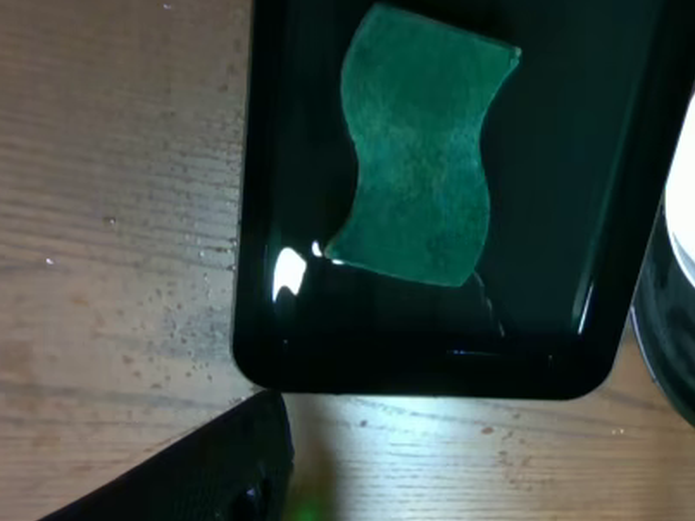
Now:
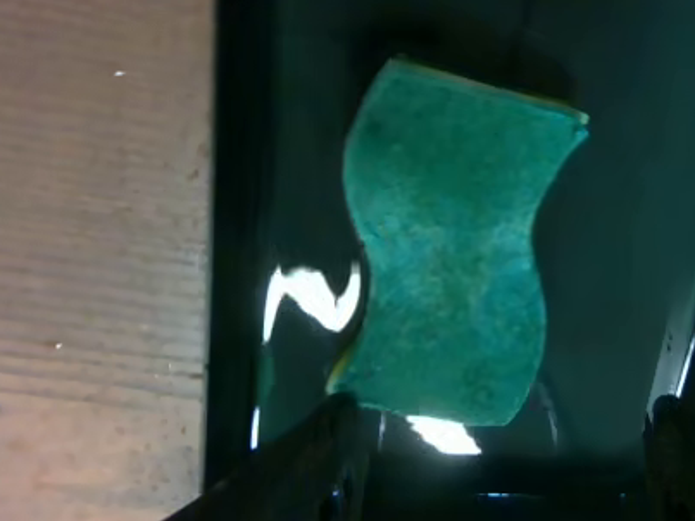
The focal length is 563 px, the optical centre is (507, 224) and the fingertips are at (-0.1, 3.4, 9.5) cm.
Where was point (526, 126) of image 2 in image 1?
[474, 55]
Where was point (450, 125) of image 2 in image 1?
[419, 51]
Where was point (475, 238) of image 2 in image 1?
[436, 138]
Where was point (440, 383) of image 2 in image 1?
[410, 250]
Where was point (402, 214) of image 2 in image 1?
[383, 119]
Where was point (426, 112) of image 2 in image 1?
[402, 42]
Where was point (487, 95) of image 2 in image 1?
[445, 30]
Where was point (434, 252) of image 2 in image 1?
[406, 148]
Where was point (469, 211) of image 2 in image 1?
[432, 116]
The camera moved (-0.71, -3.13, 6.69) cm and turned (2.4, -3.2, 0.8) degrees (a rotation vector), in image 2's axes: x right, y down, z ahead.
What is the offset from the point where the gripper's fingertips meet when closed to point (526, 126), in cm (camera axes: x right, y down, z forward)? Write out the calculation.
Match in image 1: (474, 55)
Lens distortion: small
With the camera's turn undone = (474, 55) rotated by (-2.4, 3.2, -0.8) degrees = (504, 81)
Disparity in y = 81 - 126 = -45 px
Pixels from centre = 81 - 224 = -143 px
Depth = (focal length × move down - pixels from centre × move ahead) / disparity = (563 × (-3.13) - (-143) × 6.69) / (-45) = (-1762.19 - (-956.67)) / (-45) = -805.52 / (-45) = 17.9 cm
Right of the camera = (x - centre x) × depth / focal length = (526 - 507) × 17.9 / 563 = 0.6 cm
Down from the camera = (y - centre y) × depth / focal length = (126 - 224) × 17.9 / 563 = -3.1 cm
Offset = (right, down, depth) - fingertips = (0.6, -3.1, 17.9) - (-0.1, 3.4, 9.5) = (0.7, -6.5, 8.4) cm
Would the fingertips close on that exact spot? no
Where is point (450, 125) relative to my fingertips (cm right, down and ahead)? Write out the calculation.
Match in image 1: (419, 51)
Lens distortion: small
With the camera's turn undone = (419, 51) rotated by (-2.4, 3.2, -0.8) degrees = (450, 79)
Disparity in y = 79 - 125 = -46 px
Pixels from centre = 79 - 224 = -145 px
Depth = (focal length × move down - pixels from centre × move ahead) / disparity = (563 × (-3.13) - (-145) × 6.69) / (-46) = (-1762.19 - (-970.05)) / (-46) = -792.14 / (-46) = 17.2 cm
Right of the camera = (x - centre x) × depth / focal length = (450 - 507) × 17.2 / 563 = -1.7 cm
Down from the camera = (y - centre y) × depth / focal length = (125 - 224) × 17.2 / 563 = -3.0 cm
Offset = (right, down, depth) - fingertips = (-1.7, -3.0, 17.2) - (-0.1, 3.4, 9.5) = (-1.6, -6.4, 7.7) cm
Would the fingertips close on that exact spot? no
